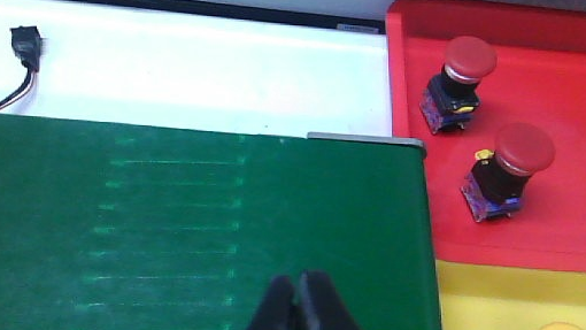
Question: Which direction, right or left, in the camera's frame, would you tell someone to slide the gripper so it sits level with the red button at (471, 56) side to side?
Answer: right

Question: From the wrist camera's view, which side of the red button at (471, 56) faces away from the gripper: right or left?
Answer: right

